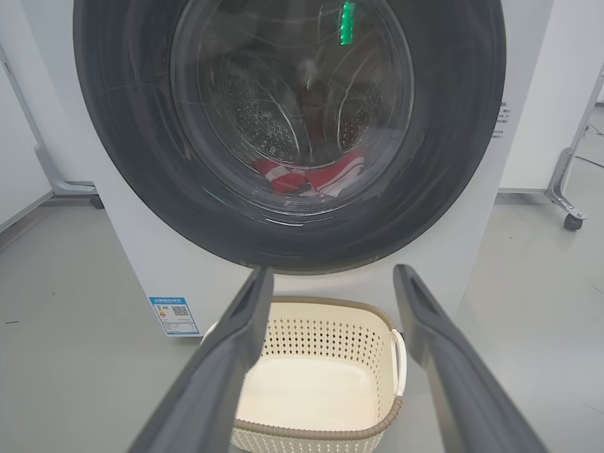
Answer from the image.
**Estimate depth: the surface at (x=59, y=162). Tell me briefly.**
992 mm from the camera.

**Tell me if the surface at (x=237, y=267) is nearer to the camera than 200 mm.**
no

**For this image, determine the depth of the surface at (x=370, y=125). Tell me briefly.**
It's about 394 mm away.

